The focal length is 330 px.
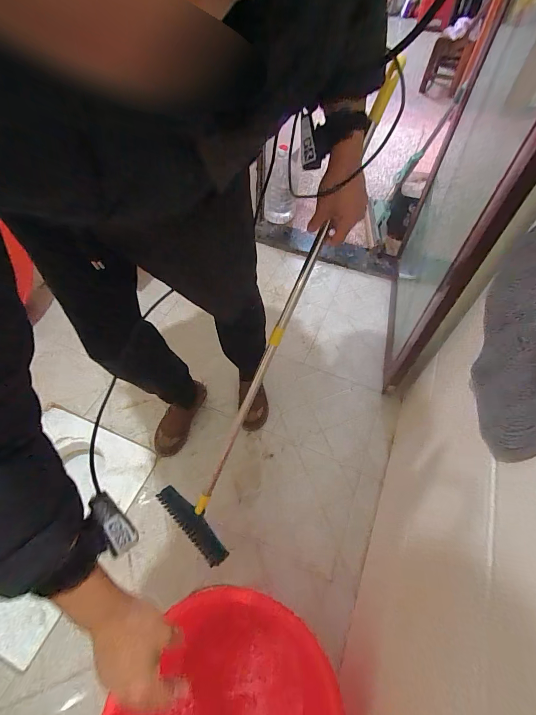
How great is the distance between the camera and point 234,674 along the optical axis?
708 millimetres

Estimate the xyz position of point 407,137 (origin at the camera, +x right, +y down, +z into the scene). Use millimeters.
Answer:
(945, -1487, 2259)

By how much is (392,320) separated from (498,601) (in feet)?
3.342

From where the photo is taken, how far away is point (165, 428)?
1.032 meters

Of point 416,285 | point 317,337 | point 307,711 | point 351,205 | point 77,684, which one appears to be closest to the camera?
point 351,205

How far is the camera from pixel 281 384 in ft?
3.944

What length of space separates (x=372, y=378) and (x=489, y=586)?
0.849m

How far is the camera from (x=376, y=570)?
2.819 feet

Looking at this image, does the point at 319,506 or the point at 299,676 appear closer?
the point at 299,676

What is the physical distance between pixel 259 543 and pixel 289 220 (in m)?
1.393

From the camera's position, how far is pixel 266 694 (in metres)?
0.690

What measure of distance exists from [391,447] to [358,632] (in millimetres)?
477

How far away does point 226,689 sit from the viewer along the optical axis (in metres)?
0.696

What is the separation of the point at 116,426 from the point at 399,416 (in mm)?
926

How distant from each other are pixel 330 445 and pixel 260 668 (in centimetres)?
57.1

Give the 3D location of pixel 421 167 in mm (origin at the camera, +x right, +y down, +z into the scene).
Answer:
(656, -810, 1430)

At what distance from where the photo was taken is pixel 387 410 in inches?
43.80

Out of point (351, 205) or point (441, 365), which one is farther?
point (441, 365)

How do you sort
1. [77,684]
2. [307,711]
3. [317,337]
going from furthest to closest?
[317,337] > [77,684] > [307,711]

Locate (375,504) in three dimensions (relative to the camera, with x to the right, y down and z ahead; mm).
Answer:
(306, 421, 955)

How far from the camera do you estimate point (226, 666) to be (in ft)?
2.346

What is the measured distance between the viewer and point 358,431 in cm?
109.4

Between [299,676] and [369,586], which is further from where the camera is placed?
[369,586]
